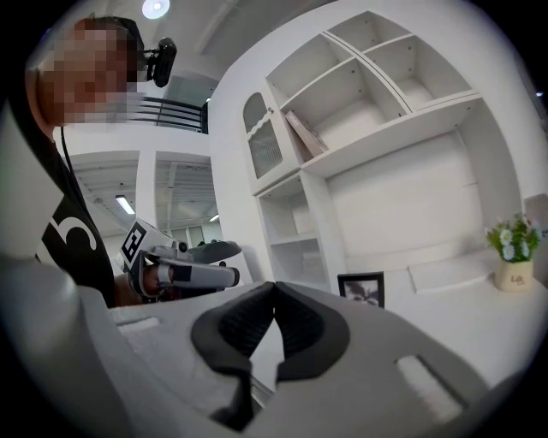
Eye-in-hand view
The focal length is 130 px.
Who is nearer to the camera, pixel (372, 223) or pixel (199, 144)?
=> pixel (372, 223)
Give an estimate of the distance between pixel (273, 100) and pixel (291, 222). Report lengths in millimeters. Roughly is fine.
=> 689 millimeters
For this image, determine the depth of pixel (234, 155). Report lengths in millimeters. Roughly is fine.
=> 1280 millimeters
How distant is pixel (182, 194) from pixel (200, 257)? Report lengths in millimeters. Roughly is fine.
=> 3228 millimeters
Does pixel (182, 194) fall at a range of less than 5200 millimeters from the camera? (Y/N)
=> Y
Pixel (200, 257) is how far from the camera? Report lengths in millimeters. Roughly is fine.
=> 757 millimeters
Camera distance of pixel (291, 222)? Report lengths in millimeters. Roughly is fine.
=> 806 millimeters
